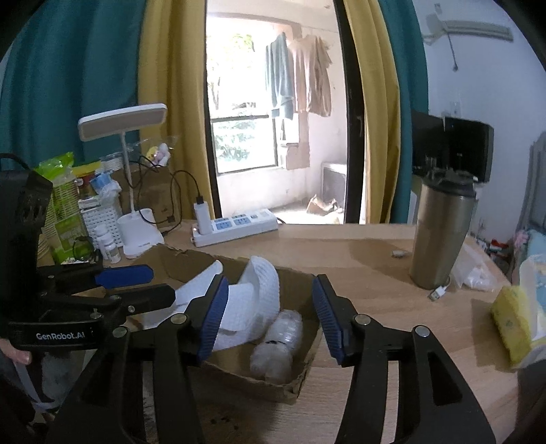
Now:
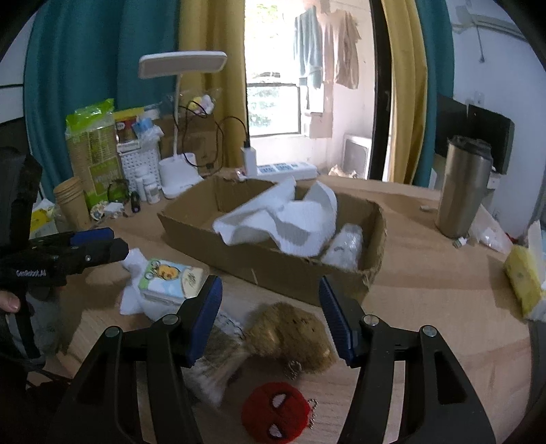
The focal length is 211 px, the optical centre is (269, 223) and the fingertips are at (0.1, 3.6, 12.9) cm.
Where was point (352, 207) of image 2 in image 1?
[295, 285]
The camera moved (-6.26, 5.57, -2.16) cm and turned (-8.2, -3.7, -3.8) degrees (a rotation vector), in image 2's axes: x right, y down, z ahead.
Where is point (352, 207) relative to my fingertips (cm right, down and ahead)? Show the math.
Match in image 1: (295, 285)
Lens distortion: small
Without the rotation = (295, 285) rotated by (8.2, 3.7, 3.8) degrees = (305, 256)
Shift in y = 256 - 207 = 49 px
Pixels from centre = 256 - 223 = 33 px
Depth = (focal length * move down - pixels from centre * move ahead) / shift = (211 * 5.57 - 33 * (-2.16)) / 49 = (1175.27 - (-71.28)) / 49 = 1246.55 / 49 = 25.4 cm
Right of the camera ≈ 10.5 cm
Down from the camera ≈ -2.0 cm
Offset = (right, down, depth) - fingertips = (10.5, -2.0, 25.4) - (0.1, 3.6, 12.9) = (10.4, -5.6, 12.5) cm
Between the fingers? no
